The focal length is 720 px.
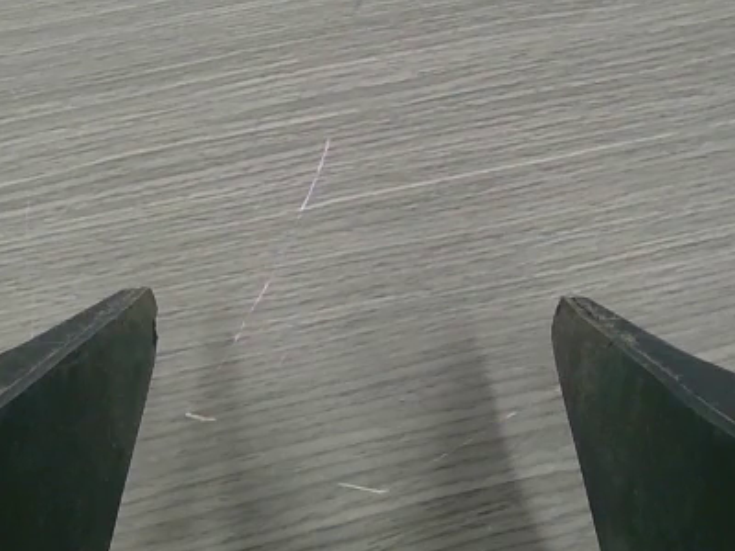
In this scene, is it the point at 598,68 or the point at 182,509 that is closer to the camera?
the point at 182,509

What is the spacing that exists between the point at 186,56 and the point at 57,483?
0.577ft

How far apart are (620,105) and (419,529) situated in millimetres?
150

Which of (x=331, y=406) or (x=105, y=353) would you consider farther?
(x=331, y=406)

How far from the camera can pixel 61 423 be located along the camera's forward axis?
108 mm

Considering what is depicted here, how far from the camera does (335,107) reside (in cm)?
23.6

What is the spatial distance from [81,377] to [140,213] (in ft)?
0.371

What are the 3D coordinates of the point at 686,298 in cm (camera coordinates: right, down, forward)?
(9.2, 0.6, 20.9)

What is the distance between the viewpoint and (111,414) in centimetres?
12.9

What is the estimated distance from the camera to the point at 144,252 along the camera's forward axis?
21.4 cm

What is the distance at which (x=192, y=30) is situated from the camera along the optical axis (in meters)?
0.250

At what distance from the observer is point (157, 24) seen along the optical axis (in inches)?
9.88

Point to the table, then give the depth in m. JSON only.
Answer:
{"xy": [361, 11], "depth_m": 0.254}

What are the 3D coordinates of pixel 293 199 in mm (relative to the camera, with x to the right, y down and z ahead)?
(-23, -24, 222)

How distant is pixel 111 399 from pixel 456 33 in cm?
17.9

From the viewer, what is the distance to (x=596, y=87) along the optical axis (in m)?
0.241

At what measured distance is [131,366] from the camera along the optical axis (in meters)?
0.140

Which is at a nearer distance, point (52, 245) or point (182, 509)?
point (182, 509)
